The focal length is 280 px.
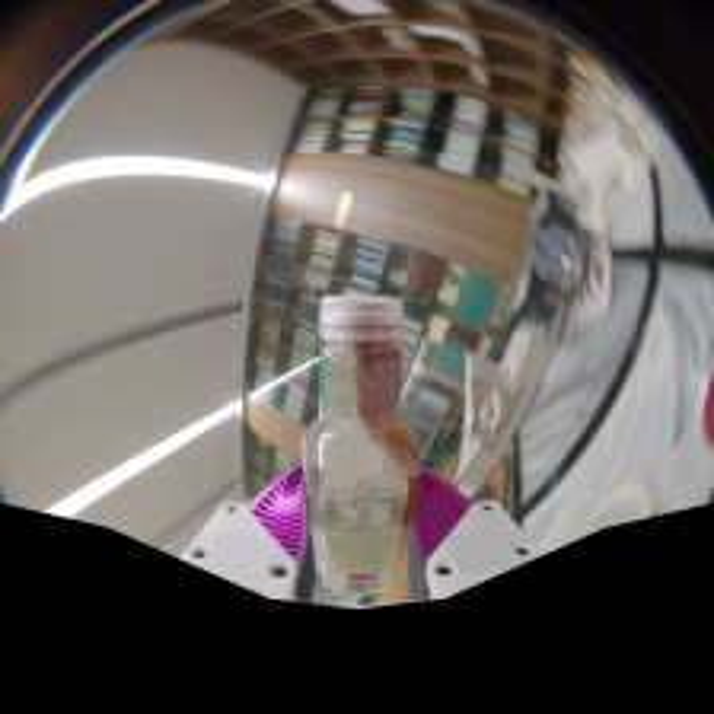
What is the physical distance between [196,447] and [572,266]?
4287 mm

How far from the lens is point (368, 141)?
1.97 m

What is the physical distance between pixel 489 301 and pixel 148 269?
2.95m

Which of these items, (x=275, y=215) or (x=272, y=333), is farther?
(x=272, y=333)

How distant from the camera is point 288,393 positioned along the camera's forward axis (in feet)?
10.75

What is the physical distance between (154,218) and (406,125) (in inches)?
92.19

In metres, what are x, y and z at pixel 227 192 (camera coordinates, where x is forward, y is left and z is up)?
(2.209, 1.296, 1.633)

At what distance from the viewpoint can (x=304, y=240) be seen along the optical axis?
8.496 ft

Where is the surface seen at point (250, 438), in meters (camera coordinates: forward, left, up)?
(3.964, 1.659, -1.273)

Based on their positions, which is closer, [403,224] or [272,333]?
[403,224]

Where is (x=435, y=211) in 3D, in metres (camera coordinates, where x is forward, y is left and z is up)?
(1.970, -0.624, 1.159)

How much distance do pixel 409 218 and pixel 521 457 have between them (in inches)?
80.11

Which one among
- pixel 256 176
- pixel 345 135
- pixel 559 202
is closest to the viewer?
pixel 559 202

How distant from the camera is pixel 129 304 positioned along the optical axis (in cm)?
182.0

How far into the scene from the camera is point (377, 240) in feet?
7.47

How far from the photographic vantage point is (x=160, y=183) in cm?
152.5

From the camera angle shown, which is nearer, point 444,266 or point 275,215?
point 444,266

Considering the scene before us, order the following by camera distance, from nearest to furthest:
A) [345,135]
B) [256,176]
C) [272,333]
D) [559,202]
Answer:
[559,202] → [345,135] → [256,176] → [272,333]

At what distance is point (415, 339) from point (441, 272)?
621 mm

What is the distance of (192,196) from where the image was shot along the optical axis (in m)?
1.89

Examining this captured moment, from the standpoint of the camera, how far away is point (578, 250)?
462mm

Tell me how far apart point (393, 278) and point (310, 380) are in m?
1.45

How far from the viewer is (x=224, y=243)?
251.4 cm
